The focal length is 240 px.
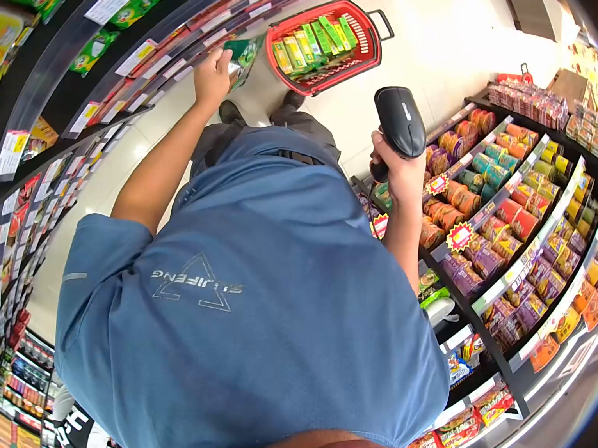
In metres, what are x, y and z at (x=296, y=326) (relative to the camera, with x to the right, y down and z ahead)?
(-0.001, 0.075, 0.165)

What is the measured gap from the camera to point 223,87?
36.8 centimetres

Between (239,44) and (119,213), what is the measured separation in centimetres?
36.6

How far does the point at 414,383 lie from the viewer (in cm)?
16.5

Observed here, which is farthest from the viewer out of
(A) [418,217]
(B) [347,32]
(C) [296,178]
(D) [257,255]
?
(B) [347,32]

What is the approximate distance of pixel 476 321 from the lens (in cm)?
60.7

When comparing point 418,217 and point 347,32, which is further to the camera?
point 347,32

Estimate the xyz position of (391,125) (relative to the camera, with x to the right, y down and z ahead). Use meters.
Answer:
(0.125, -0.128, 0.283)

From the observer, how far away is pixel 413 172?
308mm

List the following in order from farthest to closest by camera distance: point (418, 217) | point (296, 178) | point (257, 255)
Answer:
1. point (418, 217)
2. point (296, 178)
3. point (257, 255)

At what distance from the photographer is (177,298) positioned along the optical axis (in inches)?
6.00

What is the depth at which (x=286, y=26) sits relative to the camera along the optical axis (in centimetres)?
67.9

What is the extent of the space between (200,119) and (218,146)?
0.210 ft

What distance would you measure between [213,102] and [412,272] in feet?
1.52

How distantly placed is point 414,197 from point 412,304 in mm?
167

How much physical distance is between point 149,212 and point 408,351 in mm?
361

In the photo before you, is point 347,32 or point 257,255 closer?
point 257,255

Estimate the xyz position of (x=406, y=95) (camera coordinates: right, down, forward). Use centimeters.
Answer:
(15.3, -17.3, 27.3)

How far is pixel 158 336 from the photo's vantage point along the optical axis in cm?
12.5

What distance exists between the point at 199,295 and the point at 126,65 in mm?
499

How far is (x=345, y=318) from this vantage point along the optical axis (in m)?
0.18

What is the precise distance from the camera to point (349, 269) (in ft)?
0.74
